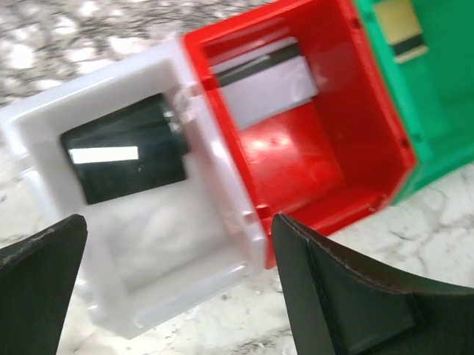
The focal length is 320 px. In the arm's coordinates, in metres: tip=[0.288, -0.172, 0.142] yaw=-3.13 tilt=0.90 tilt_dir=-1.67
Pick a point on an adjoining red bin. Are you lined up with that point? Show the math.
Adjoining red bin: at (324, 158)
Going straight down, the gripper lands at: (164, 205)
Error right in the picture ≈ 0.145 m
Error up in the picture ≈ 0.041 m
Picture right, in the arm's axes = (cos(yaw), sin(yaw)) = (cos(-3.13), sin(-3.13)) = (-1.000, -0.012)
Picture up, in the arm's axes = (-sin(yaw), cos(yaw)) = (0.012, -1.000)
Move = error right × picture right + error up × picture up = 0.145 × (-1.000, -0.012) + 0.041 × (0.012, -1.000) = (-0.145, -0.043) m
New position = tip + move = (0.288, -0.172) + (-0.145, -0.043) = (0.143, -0.215) m
Distance to move = √((-0.145)² + (-0.043)²) = 0.151 m
Lined up (within 0.02 m)? 0.151 ≥ 0.02, so no
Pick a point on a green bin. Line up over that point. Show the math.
Green bin: at (446, 80)
Going straight down, the gripper lands at: (164, 205)
Error right in the picture ≈ 0.258 m
Error up in the picture ≈ 0.113 m
Picture right, in the arm's axes = (cos(yaw), sin(yaw)) = (cos(-3.13), sin(-3.13)) = (-1.000, -0.012)
Picture up, in the arm's axes = (-sin(yaw), cos(yaw)) = (0.012, -1.000)
Move = error right × picture right + error up × picture up = 0.258 × (-1.000, -0.012) + 0.113 × (0.012, -1.000) = (-0.257, -0.116) m
New position = tip + move = (0.288, -0.172) + (-0.257, -0.116) = (0.031, -0.288) m
Distance to move = √((-0.257)² + (-0.116)²) = 0.282 m
Lined up to begin with (within 0.02 m)? 0.282 ≥ 0.02, so no
